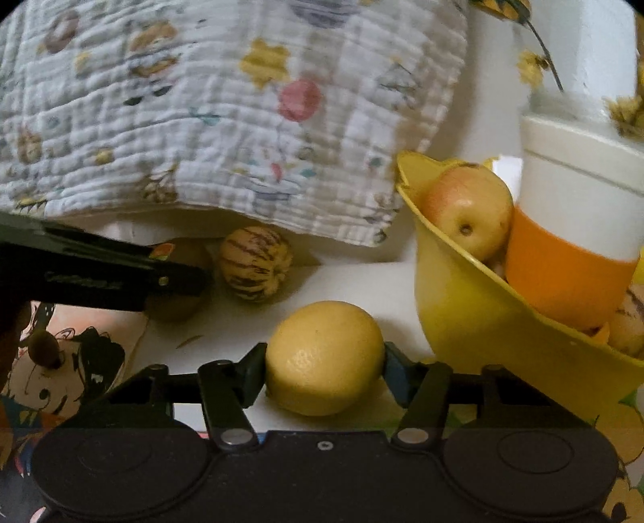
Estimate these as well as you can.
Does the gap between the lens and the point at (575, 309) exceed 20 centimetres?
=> No.
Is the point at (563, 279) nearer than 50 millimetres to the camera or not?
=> No.
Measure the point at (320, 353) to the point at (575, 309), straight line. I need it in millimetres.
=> It's about 120 millimetres.
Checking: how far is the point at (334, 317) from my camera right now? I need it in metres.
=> 0.123 metres from the camera.
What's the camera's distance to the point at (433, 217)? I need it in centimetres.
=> The point at (433, 217) sits about 15.1 centimetres away.
